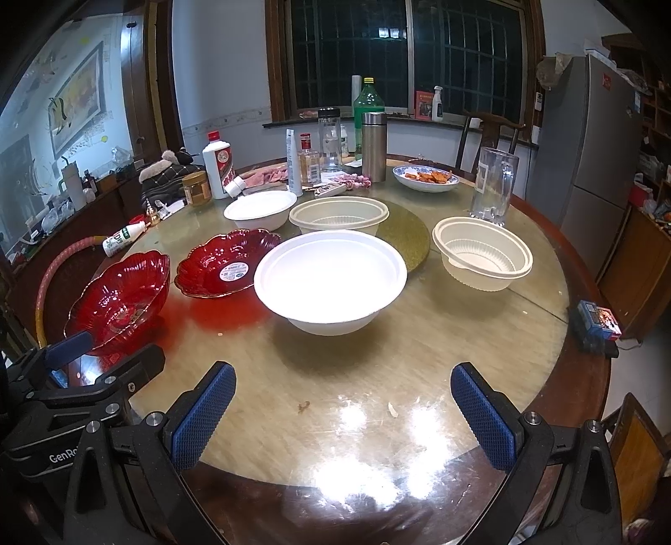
Say the depth of the spot at pixel x=302, y=497. Use centimeters. about 16.4 cm
Which one is less deep in the scene, the spot at pixel x=189, y=127 or the spot at pixel x=270, y=305? the spot at pixel x=270, y=305
Depth-wise, the spot at pixel x=132, y=202 or the spot at pixel x=440, y=194: which comes first? the spot at pixel x=440, y=194
I'm trying to figure out if the spot at pixel x=187, y=338 or the spot at pixel x=522, y=393 is closer to the camera. Which? the spot at pixel x=522, y=393
Distance of the spot at pixel x=187, y=338 relative to the spot at pixel x=132, y=202? Use centimeters. about 142.6 cm
How far from the spot at pixel x=440, y=194 is the spot at pixel x=189, y=127? Use centimeters. about 202.9 cm
